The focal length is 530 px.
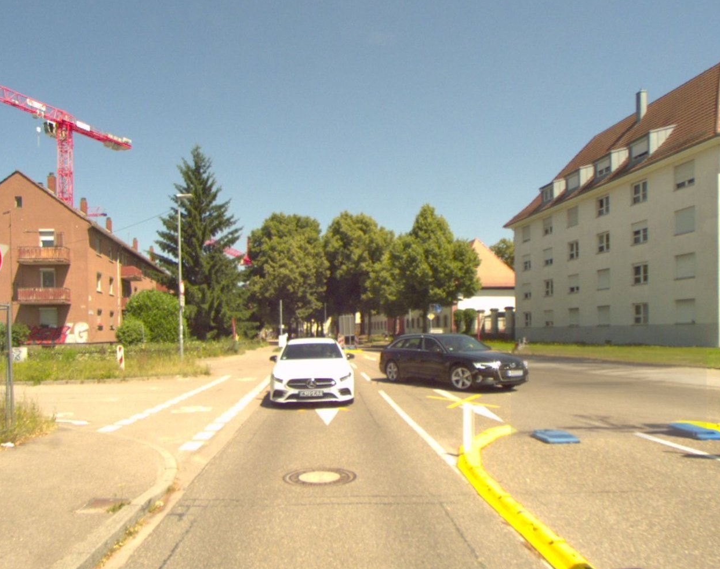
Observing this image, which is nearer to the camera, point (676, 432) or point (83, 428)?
point (676, 432)

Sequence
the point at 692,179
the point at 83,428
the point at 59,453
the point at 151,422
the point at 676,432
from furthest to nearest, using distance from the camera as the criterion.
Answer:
the point at 692,179, the point at 151,422, the point at 83,428, the point at 676,432, the point at 59,453

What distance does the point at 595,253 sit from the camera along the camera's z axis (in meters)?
42.3

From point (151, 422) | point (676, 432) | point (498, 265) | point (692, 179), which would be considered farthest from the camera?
point (498, 265)

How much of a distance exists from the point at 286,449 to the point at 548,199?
46.4m

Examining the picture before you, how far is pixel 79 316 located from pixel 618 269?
38101mm

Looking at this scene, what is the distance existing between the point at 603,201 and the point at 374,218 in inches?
1329

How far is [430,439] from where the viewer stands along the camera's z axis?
7.92m

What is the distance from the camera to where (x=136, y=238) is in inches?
2693

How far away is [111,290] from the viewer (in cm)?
4171

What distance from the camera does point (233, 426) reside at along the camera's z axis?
9274 millimetres

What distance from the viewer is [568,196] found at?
1748 inches

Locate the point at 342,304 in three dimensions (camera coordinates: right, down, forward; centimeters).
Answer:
(-287, 278, 7157)

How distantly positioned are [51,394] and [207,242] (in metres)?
32.9

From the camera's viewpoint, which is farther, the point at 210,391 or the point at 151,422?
the point at 210,391

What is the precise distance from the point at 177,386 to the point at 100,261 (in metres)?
26.2

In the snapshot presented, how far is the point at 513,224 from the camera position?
54.4 metres

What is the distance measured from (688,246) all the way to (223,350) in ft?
93.2

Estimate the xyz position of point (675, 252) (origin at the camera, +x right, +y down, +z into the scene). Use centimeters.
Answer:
(1886, -176, 3471)

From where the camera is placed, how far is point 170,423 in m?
9.68

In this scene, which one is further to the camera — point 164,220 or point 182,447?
point 164,220

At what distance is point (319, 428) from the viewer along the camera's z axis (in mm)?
8939

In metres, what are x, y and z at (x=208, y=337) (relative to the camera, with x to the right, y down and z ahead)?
(-13.20, 4.52, 43.90)
